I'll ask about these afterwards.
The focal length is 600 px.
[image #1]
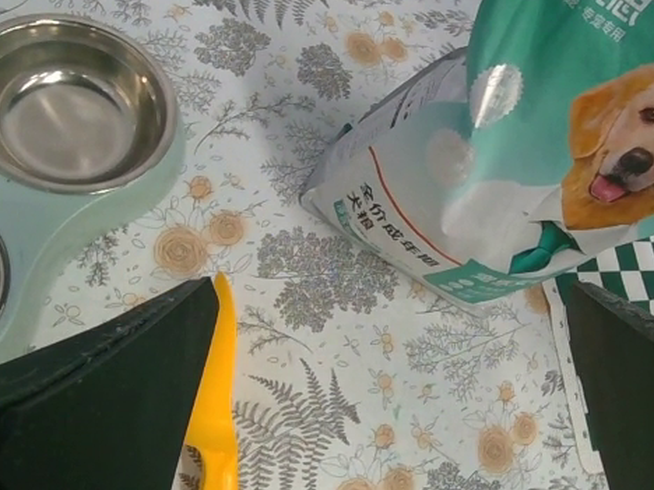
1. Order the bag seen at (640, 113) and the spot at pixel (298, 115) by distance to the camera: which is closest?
bag seen at (640, 113)
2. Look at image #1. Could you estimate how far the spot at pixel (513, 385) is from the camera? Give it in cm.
56.9
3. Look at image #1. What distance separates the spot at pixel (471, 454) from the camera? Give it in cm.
52.8
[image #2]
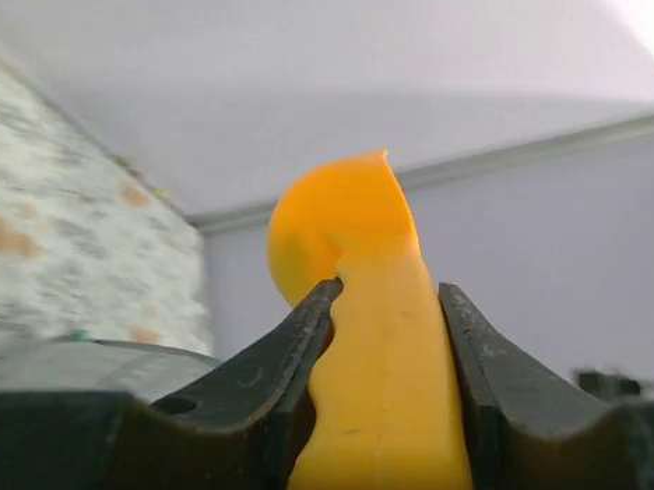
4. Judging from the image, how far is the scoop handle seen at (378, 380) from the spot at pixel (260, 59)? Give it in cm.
68.3
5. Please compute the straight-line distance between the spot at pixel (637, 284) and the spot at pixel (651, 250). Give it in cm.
6.5
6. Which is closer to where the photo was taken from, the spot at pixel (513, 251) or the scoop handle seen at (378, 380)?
scoop handle seen at (378, 380)
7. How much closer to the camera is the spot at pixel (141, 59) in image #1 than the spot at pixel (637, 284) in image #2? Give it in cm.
49.6
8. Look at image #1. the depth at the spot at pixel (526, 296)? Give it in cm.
60.8
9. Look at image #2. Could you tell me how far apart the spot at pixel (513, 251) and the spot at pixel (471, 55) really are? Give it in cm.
37.6
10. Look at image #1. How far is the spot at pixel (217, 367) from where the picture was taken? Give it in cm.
40.5
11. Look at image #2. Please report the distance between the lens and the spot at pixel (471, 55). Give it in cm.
77.1
